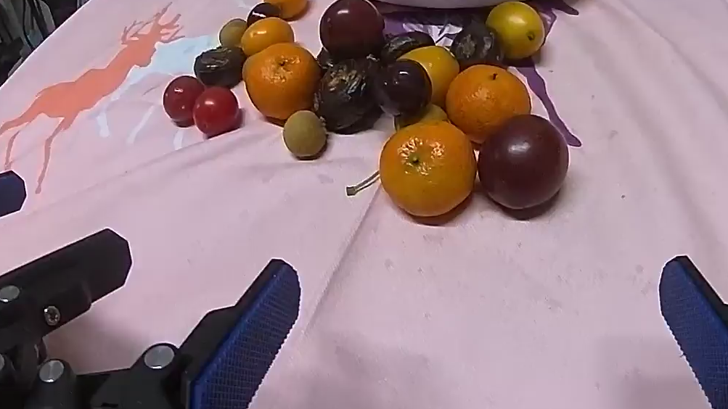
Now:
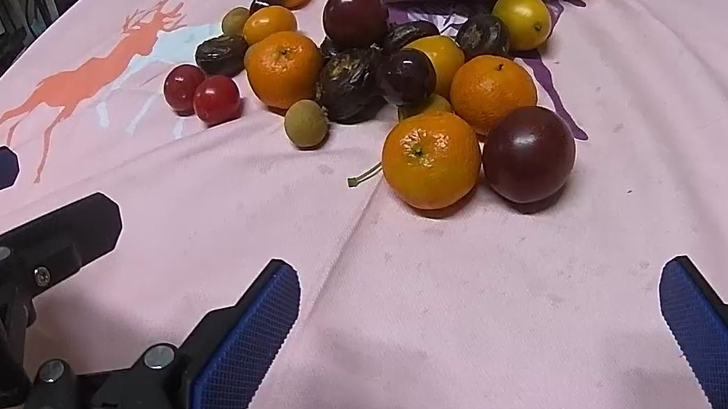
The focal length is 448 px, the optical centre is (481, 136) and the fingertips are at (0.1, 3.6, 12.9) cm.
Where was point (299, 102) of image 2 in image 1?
[297, 113]
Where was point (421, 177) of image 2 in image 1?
[419, 185]
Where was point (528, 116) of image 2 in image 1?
[522, 124]
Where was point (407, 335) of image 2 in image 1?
[409, 339]
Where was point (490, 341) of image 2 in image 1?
[490, 341]
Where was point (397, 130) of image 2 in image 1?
[394, 139]
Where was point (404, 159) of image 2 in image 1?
[402, 167]
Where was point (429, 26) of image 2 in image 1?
[424, 36]
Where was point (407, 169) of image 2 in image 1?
[405, 178]
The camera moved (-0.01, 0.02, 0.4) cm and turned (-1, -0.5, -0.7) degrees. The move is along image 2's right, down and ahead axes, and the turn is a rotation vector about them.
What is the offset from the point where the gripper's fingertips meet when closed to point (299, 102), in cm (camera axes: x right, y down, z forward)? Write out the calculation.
Match in image 1: (297, 113)
Lens distortion: small
With the camera's turn undone = (297, 113) rotated by (1, 0.5, 0.7) degrees = (302, 103)
Disparity in x = 302 − 299 = 3 px, too small to triangulate
Depth ≈ 22.2 cm
Right of the camera ≈ -9.6 cm
Down from the camera ≈ -1.8 cm
From the fingertips = (right, down, depth) − fingertips = (-9.6, -1.8, 22.2) − (0.1, 3.6, 12.9) = (-9.7, -5.4, 9.3) cm
Between the fingers? no
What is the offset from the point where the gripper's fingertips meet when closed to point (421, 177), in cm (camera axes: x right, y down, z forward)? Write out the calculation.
Match in image 1: (419, 185)
Lens distortion: small
With the camera's turn undone = (419, 185) rotated by (1, 0.5, 0.7) degrees = (423, 176)
Disparity in x = 423 − 421 = 2 px, too small to triangulate
Depth ≈ 18.2 cm
Right of the camera = (x − centre x) × depth ÷ focal length = (421 − 481) × 18.2 ÷ 448 = -2.4 cm
Down from the camera = (y − centre y) × depth ÷ focal length = (177 − 136) × 18.2 ÷ 448 = 1.7 cm
From the fingertips = (right, down, depth) − fingertips = (-2.4, 1.7, 18.2) − (0.1, 3.6, 12.9) = (-2.5, -1.9, 5.3) cm
Between the fingers? no
